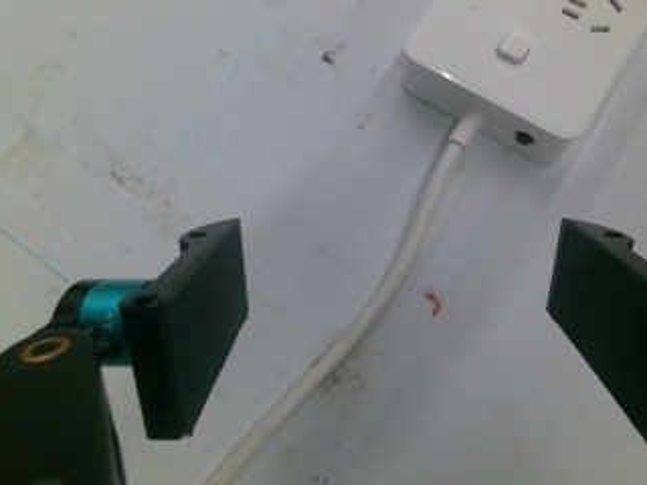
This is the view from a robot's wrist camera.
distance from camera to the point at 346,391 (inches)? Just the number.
7.7
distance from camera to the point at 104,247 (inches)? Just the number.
9.1
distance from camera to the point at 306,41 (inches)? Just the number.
9.2
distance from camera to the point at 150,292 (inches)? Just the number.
3.1
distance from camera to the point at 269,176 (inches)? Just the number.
8.8
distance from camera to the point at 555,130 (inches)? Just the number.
6.9
